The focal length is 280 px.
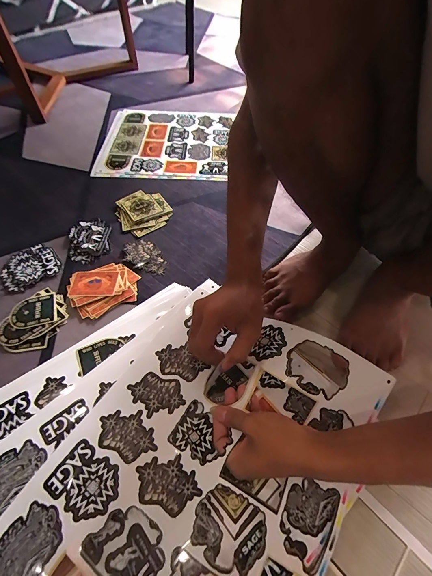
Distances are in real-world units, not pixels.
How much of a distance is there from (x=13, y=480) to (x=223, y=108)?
0.992 metres

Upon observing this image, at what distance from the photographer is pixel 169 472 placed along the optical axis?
309 mm

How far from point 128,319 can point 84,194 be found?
14.61 inches

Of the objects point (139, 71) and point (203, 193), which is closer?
point (203, 193)

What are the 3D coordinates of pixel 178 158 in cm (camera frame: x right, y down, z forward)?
(-9.6, -32.9, 70.6)

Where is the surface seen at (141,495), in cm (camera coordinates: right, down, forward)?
(-8.1, 22.5, 29.5)

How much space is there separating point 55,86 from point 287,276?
3.124 feet

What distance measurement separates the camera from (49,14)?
4.037ft

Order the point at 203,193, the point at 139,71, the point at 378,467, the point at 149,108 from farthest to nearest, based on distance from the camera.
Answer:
the point at 139,71
the point at 149,108
the point at 203,193
the point at 378,467

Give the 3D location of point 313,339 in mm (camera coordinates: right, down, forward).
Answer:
(128, 67, 356)

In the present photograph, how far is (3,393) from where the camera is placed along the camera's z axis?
36.7 centimetres

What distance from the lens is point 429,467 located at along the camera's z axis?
216mm

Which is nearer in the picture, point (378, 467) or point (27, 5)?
point (378, 467)

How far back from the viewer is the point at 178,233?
569 mm

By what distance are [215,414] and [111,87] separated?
3.618ft

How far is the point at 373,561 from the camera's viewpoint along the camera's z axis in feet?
0.996

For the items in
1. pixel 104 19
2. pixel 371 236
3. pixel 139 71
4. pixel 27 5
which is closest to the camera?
pixel 371 236

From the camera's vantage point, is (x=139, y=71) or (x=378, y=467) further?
(x=139, y=71)

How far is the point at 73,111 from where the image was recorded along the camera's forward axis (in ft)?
2.708

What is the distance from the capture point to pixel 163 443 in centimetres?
33.2

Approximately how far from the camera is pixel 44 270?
19.72 inches

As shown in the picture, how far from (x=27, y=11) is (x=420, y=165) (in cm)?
170.5

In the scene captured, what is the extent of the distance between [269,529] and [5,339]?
43.8 centimetres
